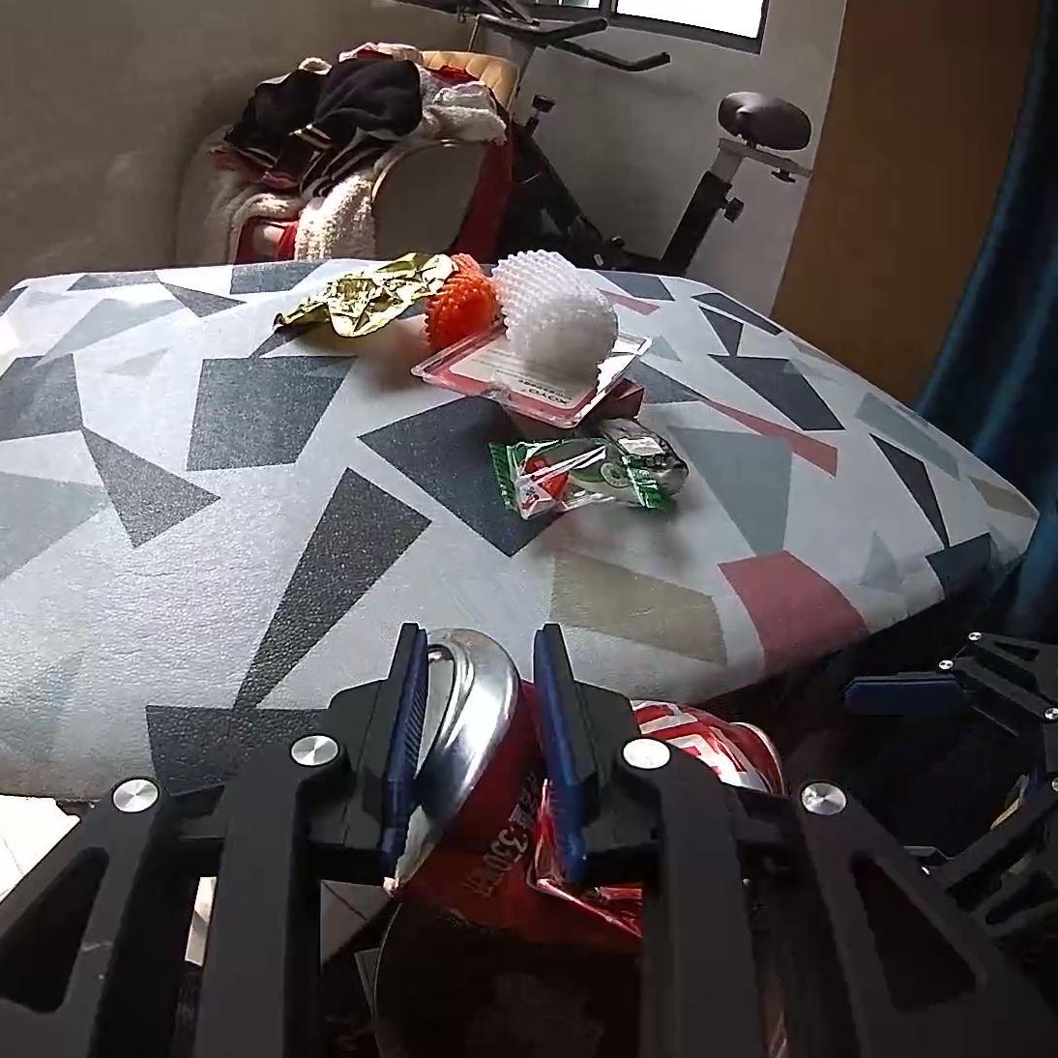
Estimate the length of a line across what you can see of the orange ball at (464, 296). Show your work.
True size ≈ 5.5 cm
Edge pixels: (424, 313), (494, 284)
Apparent size = √((494 - 424)² + (313 - 284)²) = 76 px
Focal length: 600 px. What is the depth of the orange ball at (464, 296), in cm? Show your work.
Depth = focal length · true size / apparent size = 600 · 5.5 / 76 = 43.4 cm
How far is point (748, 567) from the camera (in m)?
0.298
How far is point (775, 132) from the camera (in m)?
0.918
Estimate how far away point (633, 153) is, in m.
1.346
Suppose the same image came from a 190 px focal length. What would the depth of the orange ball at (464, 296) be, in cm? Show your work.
Depth = focal length · true size / apparent size = 190 · 5.5 / 76 = 13.8 cm
